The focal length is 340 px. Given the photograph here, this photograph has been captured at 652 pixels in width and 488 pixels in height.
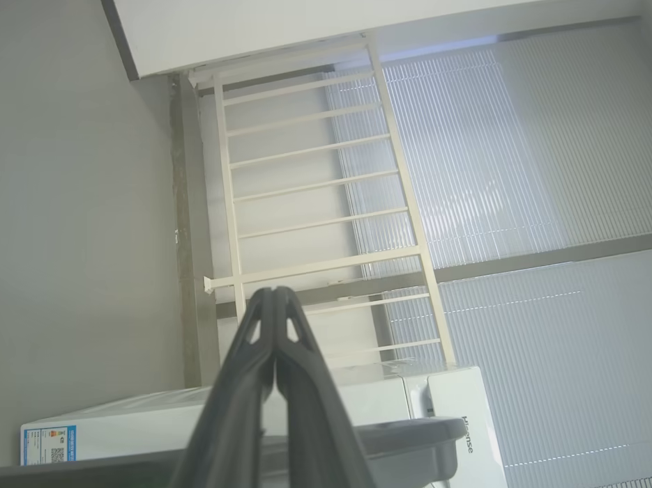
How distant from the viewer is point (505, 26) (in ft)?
5.06

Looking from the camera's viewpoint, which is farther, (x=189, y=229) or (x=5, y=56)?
(x=189, y=229)

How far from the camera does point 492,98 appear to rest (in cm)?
150.0

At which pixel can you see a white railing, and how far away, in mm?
(319,202), 1369 mm

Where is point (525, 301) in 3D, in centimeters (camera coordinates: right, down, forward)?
(72.1, 20.8, 132.6)

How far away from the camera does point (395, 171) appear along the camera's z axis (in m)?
1.31

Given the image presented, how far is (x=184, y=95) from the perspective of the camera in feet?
4.67

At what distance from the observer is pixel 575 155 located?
144.2cm

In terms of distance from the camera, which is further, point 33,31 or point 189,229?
point 189,229

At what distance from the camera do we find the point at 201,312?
46.57 inches

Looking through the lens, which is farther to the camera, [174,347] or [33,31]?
[174,347]

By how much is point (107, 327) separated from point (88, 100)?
0.64 m

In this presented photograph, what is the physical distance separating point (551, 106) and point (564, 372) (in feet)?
3.45

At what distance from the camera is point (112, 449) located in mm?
502

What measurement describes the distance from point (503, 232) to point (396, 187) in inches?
17.19

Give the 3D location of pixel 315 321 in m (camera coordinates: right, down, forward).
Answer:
(-0.040, 0.290, 1.285)

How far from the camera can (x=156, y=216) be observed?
3.709ft

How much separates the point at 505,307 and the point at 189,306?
114.0 cm
